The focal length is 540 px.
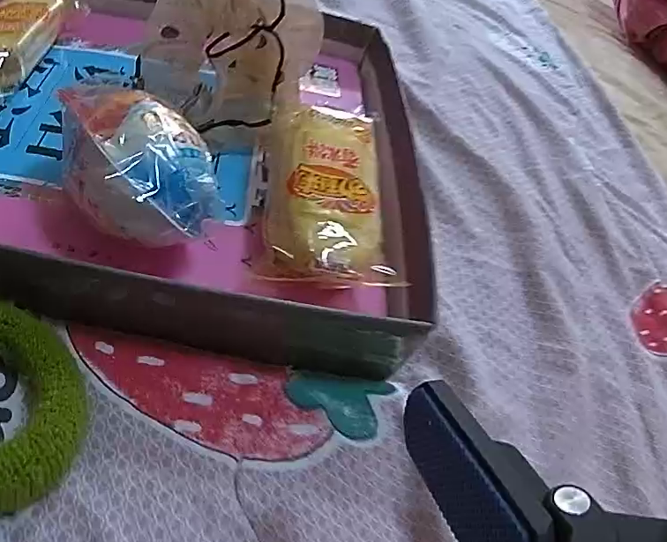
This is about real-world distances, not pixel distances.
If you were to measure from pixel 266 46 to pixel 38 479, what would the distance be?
208 millimetres

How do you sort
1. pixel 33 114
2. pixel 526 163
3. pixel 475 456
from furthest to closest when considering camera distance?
pixel 526 163 → pixel 33 114 → pixel 475 456

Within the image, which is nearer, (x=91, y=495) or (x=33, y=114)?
(x=91, y=495)

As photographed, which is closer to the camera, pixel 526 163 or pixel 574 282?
pixel 574 282

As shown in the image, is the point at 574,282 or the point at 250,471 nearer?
the point at 250,471

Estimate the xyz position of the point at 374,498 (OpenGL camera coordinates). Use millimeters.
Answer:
(16, -72, -164)

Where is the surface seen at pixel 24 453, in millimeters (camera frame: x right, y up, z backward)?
(-78, -50, -120)

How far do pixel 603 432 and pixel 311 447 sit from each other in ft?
0.431

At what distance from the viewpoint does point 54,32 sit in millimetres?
254

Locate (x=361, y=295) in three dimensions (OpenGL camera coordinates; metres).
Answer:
(0.011, -0.010, -0.213)

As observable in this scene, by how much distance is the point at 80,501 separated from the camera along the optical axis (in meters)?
0.132

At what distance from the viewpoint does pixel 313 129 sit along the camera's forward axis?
218 mm

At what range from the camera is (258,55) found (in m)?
0.243

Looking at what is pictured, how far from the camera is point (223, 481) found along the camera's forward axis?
15.2 cm

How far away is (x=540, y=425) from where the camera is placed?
20.1 centimetres

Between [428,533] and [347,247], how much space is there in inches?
4.06

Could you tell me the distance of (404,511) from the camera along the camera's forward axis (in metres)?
0.163

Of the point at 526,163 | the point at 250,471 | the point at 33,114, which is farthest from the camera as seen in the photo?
the point at 526,163

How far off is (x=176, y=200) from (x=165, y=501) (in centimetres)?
9.5

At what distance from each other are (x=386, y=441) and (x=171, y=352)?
0.264ft

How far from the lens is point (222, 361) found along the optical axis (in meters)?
0.183

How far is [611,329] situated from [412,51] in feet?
0.789

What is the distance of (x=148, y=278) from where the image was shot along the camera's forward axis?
15.7 centimetres
